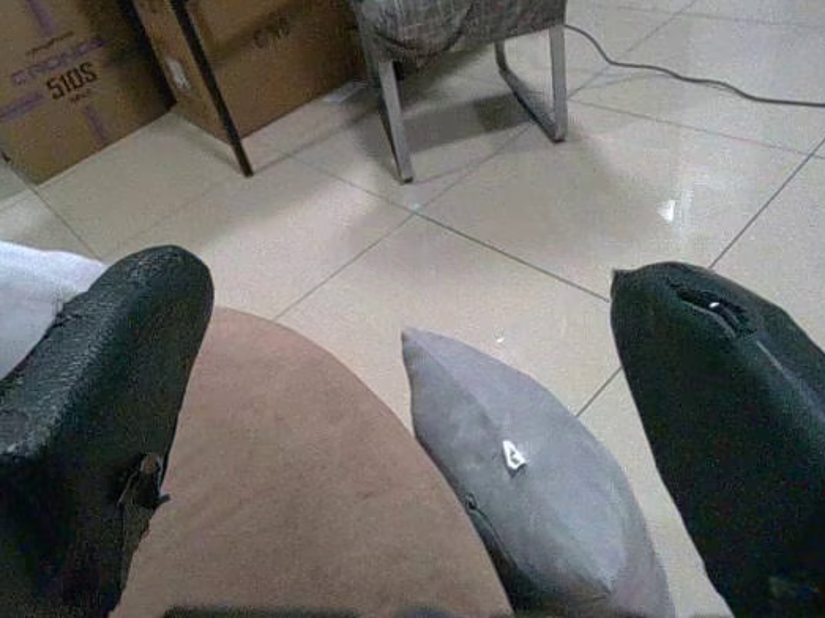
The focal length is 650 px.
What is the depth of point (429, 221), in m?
1.329
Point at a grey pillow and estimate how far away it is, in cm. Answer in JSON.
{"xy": [543, 494], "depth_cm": 46.8}
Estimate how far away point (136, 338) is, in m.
0.076
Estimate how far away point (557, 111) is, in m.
1.386
